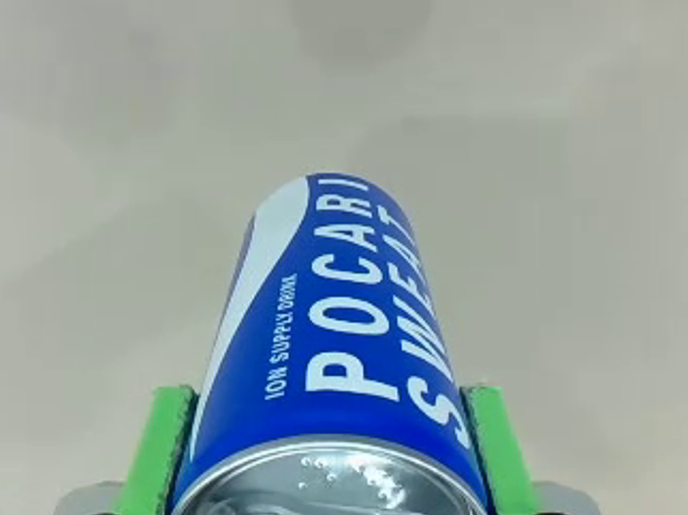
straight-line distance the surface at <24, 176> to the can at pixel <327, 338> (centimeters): 21.8
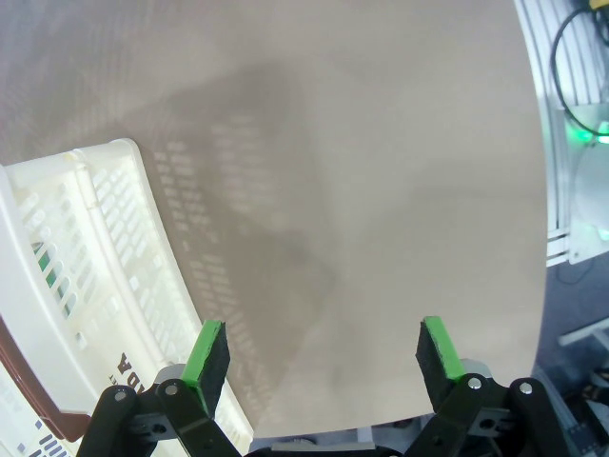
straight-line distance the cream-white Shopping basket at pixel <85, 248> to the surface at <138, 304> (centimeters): 6.1
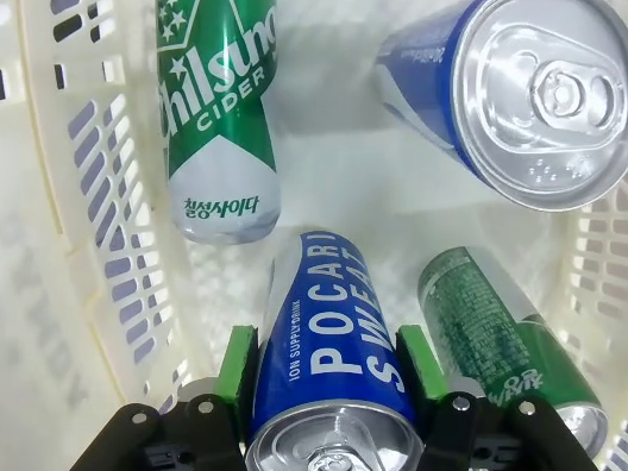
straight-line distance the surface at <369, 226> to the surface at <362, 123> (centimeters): 5.5
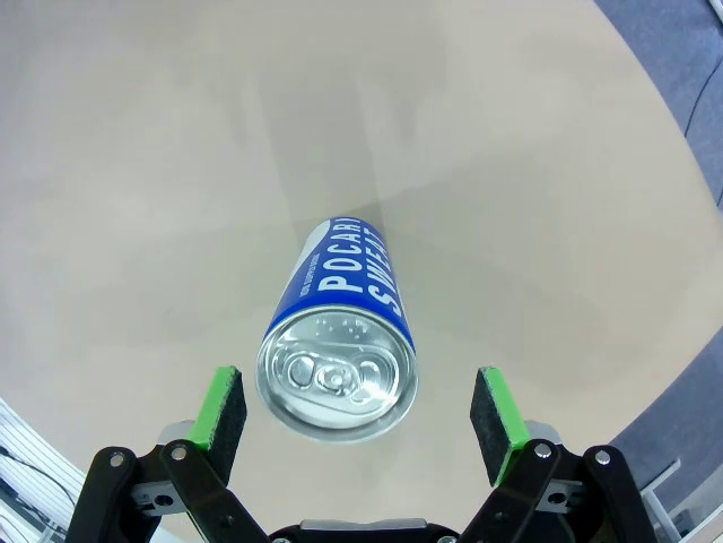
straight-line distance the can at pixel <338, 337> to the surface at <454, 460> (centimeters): 24.7
